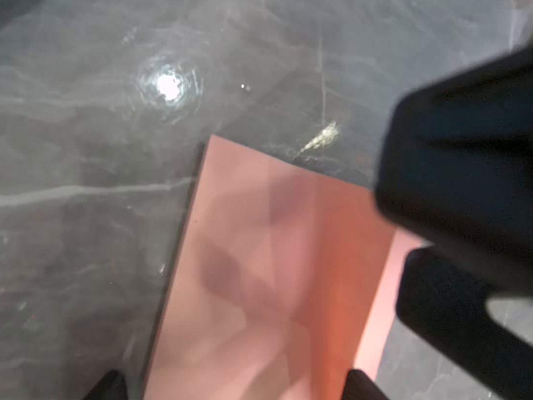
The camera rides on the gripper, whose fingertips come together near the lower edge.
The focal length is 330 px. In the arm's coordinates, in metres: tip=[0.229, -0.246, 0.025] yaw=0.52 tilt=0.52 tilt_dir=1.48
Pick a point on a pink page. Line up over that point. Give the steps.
Pink page: at (281, 302)
Going straight down, the gripper lands at: (226, 367)
Offset right in the picture ≈ 0.019 m
Offset up in the picture ≈ 0.019 m
Picture right, in the arm's axes = (cos(yaw), sin(yaw)) = (cos(0.52), sin(0.52)) = (0.868, 0.497)
Picture up, in the arm's axes = (-sin(yaw), cos(yaw)) = (-0.497, 0.868)
Move = offset right × picture right + offset up × picture up = 0.019 × (0.868, 0.497) + 0.019 × (-0.497, 0.868) = (0.007, 0.026) m
New position = tip + move = (0.229, -0.246) + (0.007, 0.026) = (0.236, -0.220) m
Length of the move = √(0.007² + 0.026²) = 0.027 m
Lined up before the move (within 0.02 m)? 0.027 ≥ 0.02, so no
